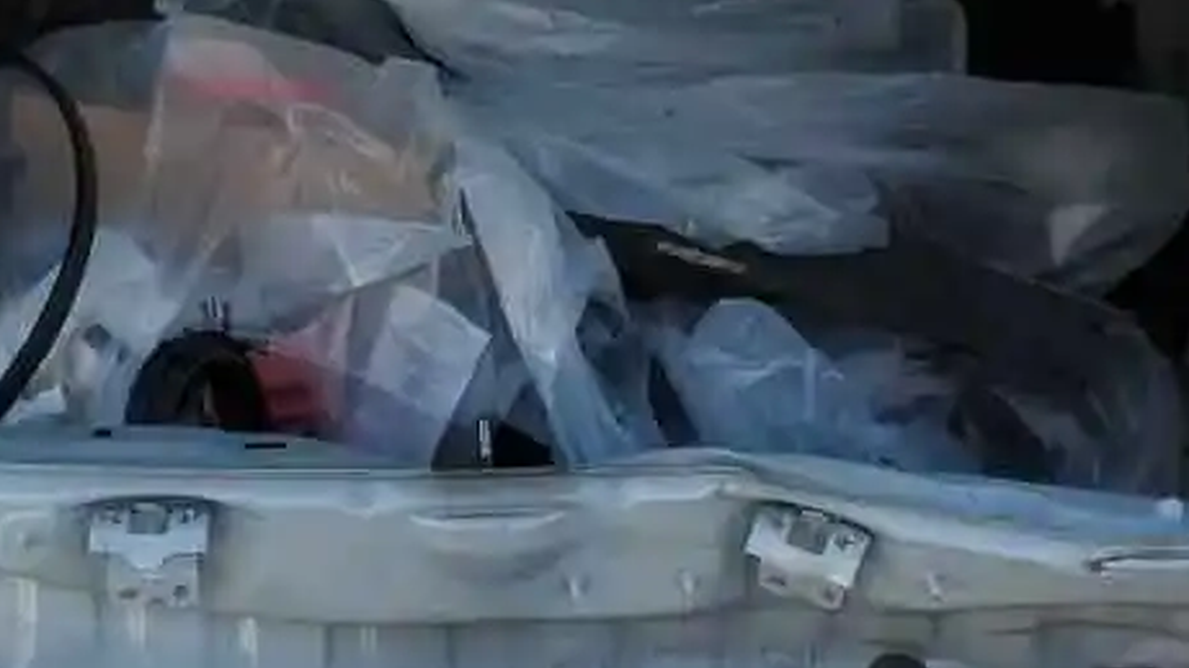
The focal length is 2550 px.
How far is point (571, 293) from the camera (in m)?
2.570
